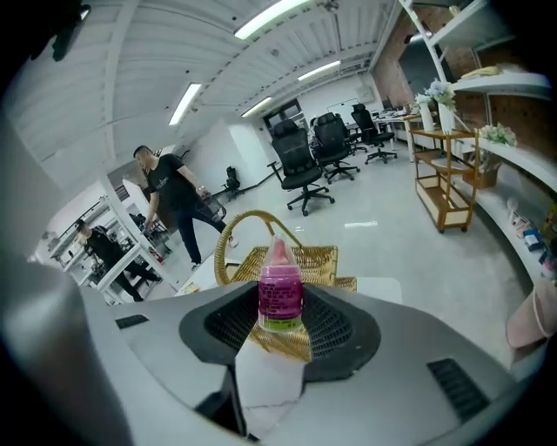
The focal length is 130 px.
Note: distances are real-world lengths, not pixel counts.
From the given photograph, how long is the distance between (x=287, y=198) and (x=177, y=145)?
14.999ft

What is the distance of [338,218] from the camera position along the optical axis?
130.8cm

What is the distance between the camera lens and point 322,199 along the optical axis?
5.806 ft

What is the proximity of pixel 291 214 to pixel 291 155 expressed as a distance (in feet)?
2.717

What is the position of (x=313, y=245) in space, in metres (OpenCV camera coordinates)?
(0.297, 0.240, 1.157)

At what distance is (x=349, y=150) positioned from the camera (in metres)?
1.829

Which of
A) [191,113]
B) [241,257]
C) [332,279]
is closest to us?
[332,279]

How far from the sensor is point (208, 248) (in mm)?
1978

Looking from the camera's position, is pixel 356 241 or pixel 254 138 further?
pixel 254 138

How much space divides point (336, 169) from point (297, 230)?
1446 mm

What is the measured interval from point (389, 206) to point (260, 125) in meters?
5.945

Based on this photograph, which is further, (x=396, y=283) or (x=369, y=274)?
(x=369, y=274)

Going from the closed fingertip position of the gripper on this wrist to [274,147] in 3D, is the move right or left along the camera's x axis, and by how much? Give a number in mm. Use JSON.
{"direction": "left", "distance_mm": 83}

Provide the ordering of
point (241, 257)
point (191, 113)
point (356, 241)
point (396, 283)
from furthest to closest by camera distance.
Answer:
point (191, 113) > point (241, 257) > point (356, 241) > point (396, 283)

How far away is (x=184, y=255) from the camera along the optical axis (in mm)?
2193

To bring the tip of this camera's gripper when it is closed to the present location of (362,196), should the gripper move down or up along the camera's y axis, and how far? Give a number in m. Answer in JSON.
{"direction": "up", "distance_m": 0.324}

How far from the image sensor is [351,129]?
2.995 meters

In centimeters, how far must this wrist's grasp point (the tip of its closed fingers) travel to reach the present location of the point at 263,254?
20.1

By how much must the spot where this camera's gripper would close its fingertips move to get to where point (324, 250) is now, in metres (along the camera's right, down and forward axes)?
(0.086, 0.005, 0.124)

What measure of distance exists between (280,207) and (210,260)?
1.508 metres

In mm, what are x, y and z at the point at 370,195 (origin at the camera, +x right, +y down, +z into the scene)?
(1063, -275, 1380)

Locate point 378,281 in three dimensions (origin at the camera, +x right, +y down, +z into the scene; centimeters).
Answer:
(27.7, 18.0, 30.4)

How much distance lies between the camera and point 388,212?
1.056 meters

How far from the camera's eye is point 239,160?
13.870 ft

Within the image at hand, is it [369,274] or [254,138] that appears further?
[254,138]

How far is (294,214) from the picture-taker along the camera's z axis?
176.4 cm

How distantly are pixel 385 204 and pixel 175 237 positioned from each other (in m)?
4.436
